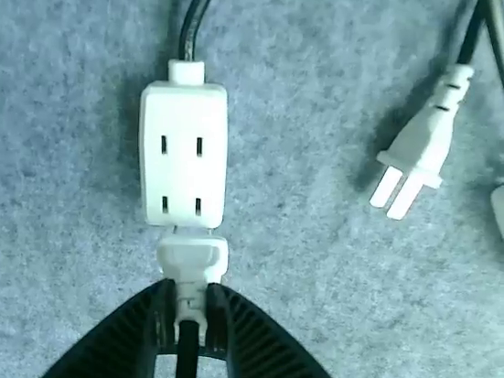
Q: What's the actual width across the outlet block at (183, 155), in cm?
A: 3.0 centimeters.
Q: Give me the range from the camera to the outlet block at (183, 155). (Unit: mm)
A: 140 millimeters.
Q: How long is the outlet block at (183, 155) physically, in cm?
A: 5.6 centimeters.
